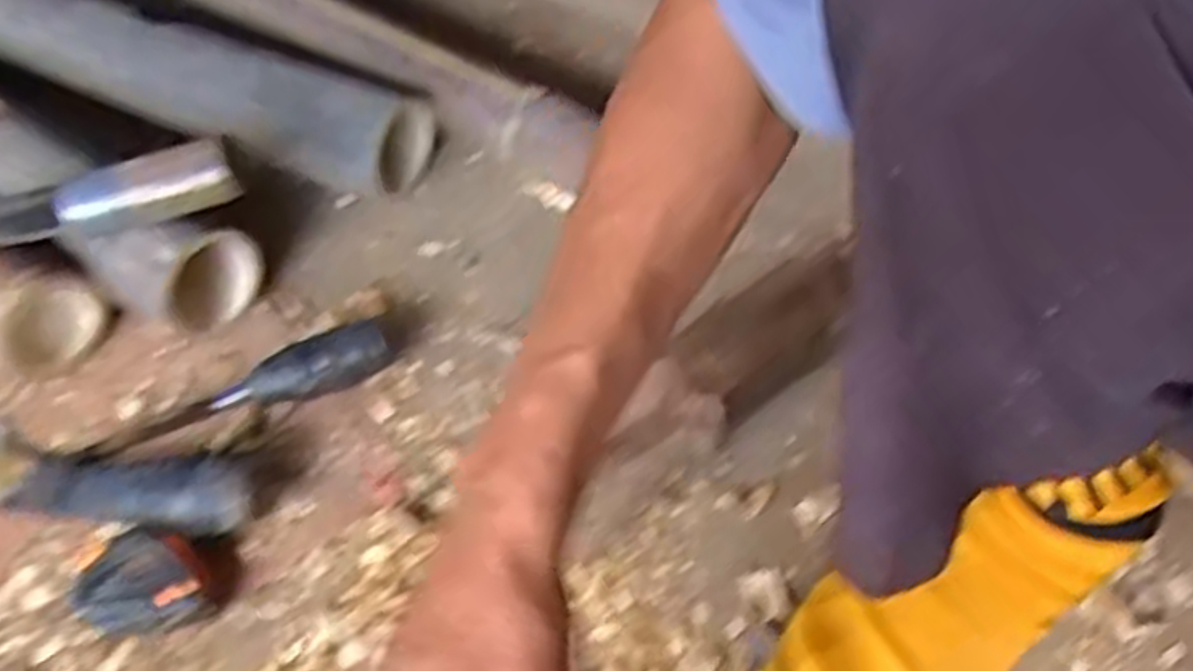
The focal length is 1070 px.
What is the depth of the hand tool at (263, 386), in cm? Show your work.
Opposite edges: (72, 453), (397, 331)
Physical size across the view ≈ 22.1 cm
Apparent size = √((397 - 72)² + (453 - 331)²) = 347 px
Distance from the camera = focal length × physical size / apparent size = 1070 × 22.1 / 347 = 68.1 cm
